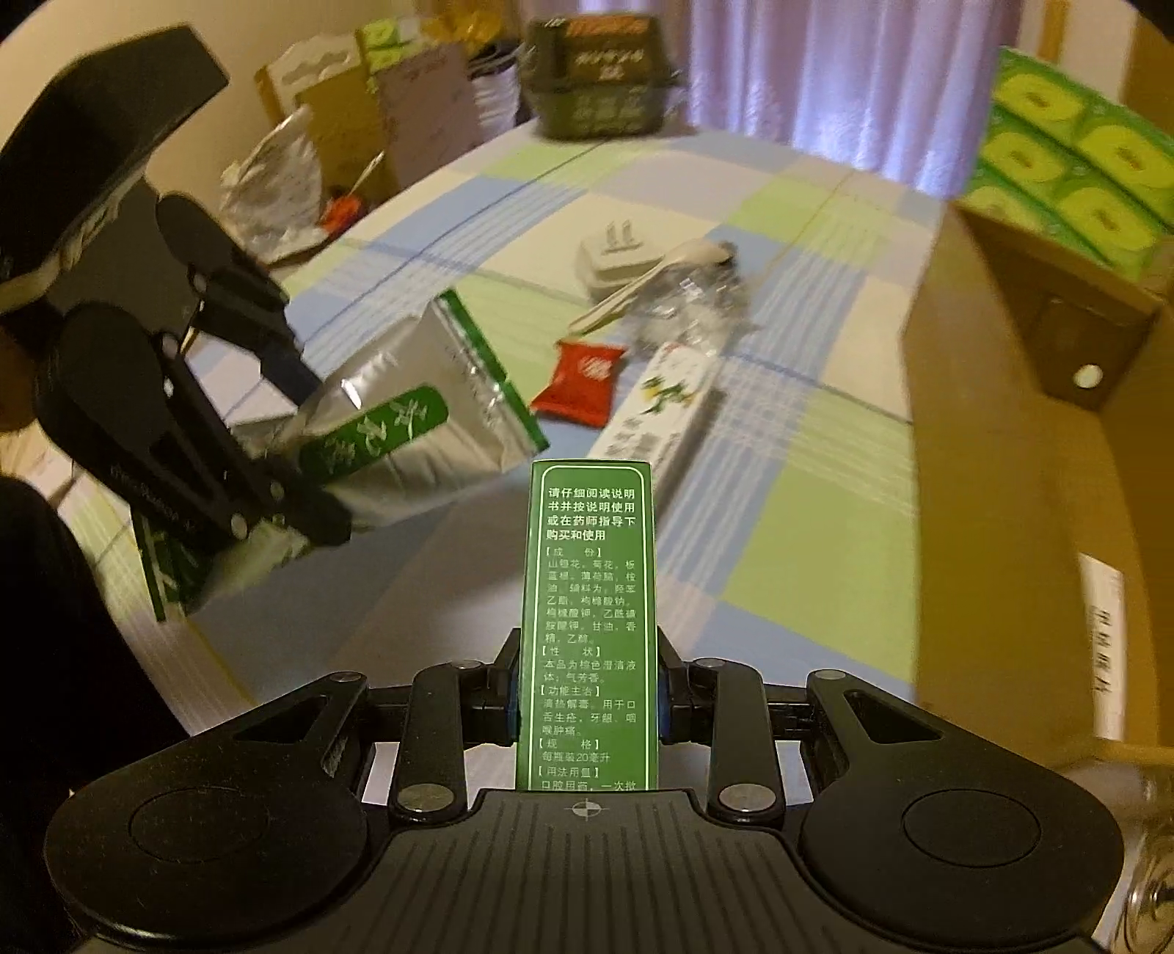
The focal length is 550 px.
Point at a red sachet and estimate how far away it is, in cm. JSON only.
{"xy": [584, 375], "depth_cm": 32.6}
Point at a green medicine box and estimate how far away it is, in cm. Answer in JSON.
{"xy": [591, 617], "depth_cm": 11.0}
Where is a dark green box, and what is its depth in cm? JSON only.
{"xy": [602, 74], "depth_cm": 50.4}
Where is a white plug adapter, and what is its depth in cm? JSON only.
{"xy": [617, 257], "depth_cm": 38.2}
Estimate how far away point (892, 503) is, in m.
0.283
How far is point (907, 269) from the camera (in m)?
0.417
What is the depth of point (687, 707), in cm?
9.5
